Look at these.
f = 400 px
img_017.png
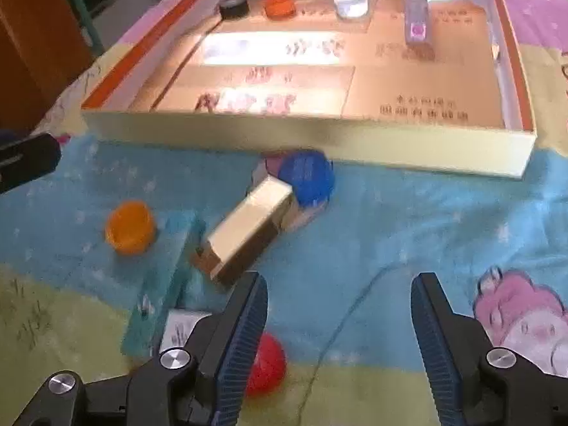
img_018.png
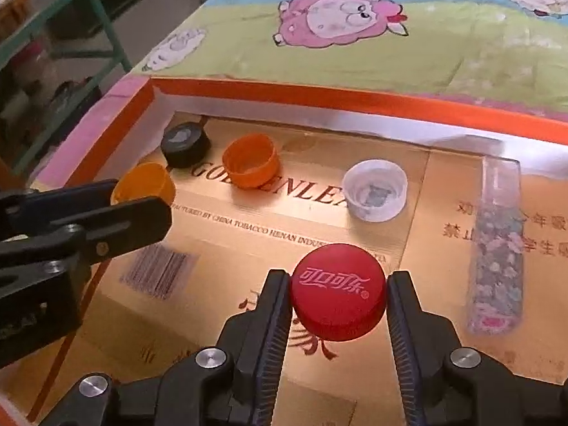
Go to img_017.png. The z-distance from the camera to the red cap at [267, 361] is 14.5 cm.
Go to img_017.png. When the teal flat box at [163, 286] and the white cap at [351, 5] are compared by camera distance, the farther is the white cap.
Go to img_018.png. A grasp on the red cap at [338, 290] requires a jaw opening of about 2.9 cm.
